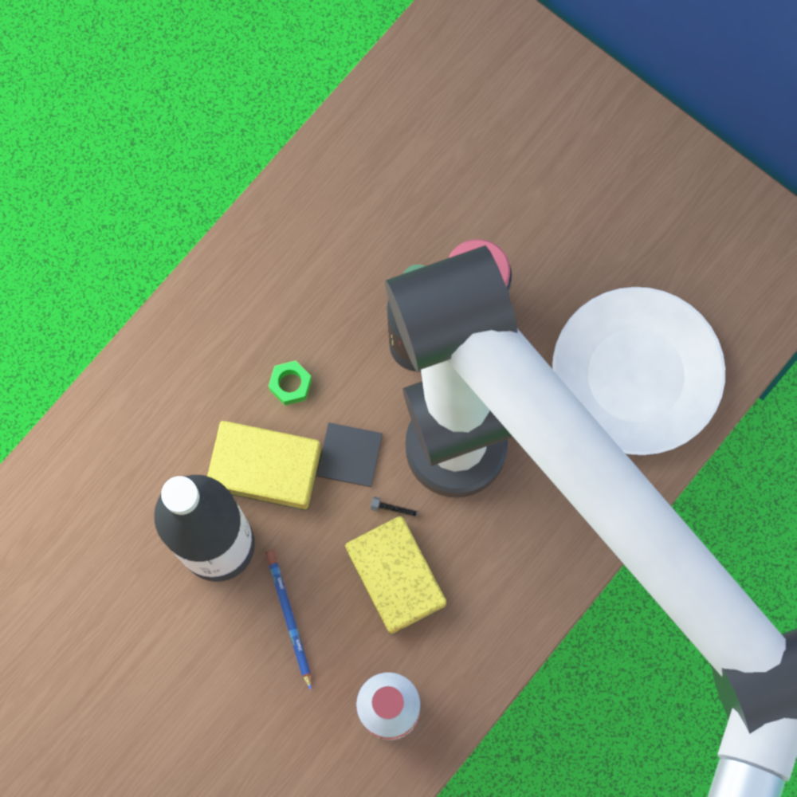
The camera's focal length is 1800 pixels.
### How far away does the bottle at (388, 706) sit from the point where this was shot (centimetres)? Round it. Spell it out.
one hundred sixty-seven centimetres

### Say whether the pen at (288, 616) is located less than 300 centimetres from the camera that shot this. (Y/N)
Y

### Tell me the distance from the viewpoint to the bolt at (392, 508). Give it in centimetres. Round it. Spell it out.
one hundred eighty-two centimetres

